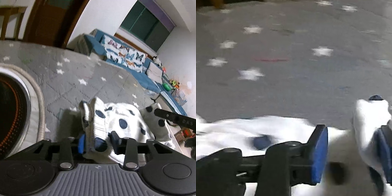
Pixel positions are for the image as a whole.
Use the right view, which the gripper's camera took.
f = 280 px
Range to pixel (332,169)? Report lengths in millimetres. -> 179mm, roughly.
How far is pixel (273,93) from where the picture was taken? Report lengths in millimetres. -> Roughly 304mm.
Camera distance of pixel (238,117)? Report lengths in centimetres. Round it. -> 29cm or so.
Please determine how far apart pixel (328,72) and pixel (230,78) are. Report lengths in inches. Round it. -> They're about 5in apart.
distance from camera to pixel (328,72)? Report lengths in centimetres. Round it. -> About 31cm from the camera.
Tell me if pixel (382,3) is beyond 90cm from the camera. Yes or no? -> no
